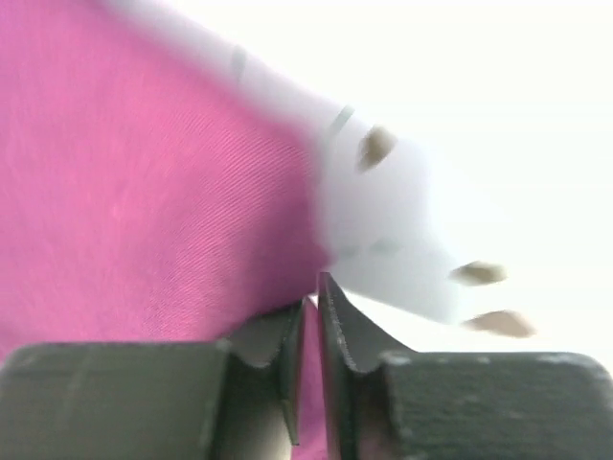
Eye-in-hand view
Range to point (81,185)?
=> That's 16.1 centimetres.
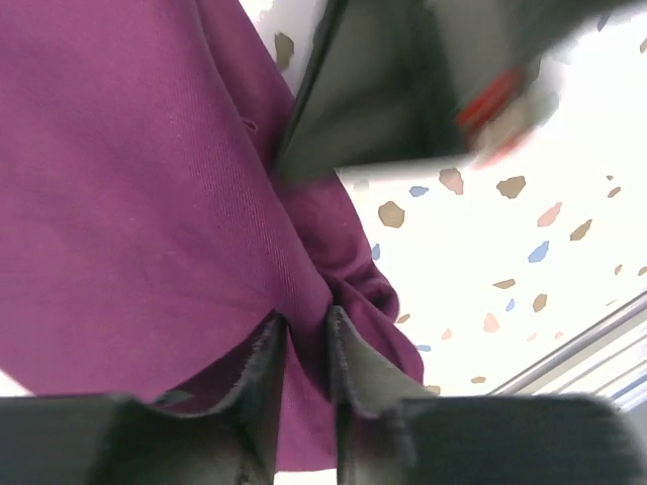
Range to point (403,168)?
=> That's 13.6 centimetres.
